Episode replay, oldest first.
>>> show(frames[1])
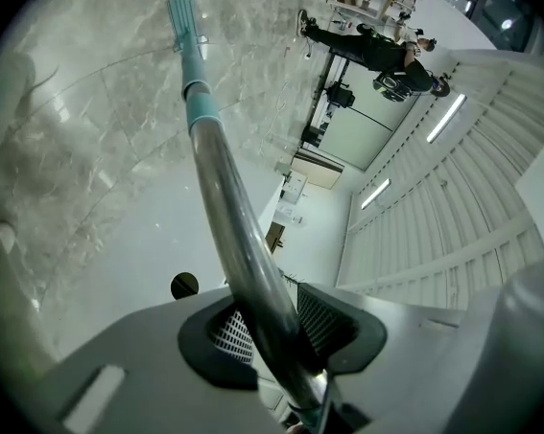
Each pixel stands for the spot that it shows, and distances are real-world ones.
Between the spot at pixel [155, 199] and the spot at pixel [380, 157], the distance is 5.64 m.
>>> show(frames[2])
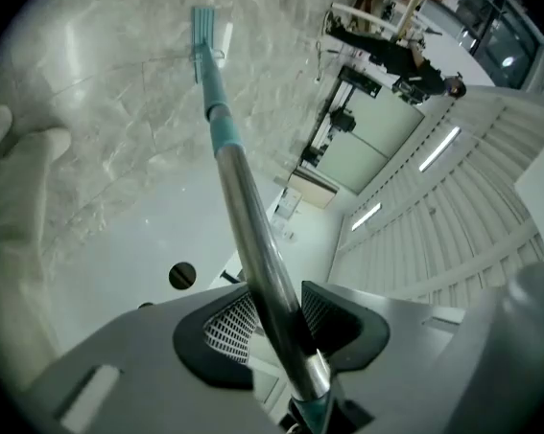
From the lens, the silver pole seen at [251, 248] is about 0.10 m away.
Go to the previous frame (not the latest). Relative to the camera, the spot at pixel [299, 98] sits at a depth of 2.11 m.
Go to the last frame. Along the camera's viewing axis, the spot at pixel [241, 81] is 0.70 m out.
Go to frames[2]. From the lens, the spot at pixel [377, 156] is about 3.92 m away.
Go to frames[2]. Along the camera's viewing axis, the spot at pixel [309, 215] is 5.23 m out.
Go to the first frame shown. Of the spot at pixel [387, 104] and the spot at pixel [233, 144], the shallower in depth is the spot at pixel [233, 144].
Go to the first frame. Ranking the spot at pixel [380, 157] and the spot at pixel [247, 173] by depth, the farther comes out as the spot at pixel [380, 157].
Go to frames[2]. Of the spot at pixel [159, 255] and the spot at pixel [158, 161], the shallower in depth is the spot at pixel [159, 255].
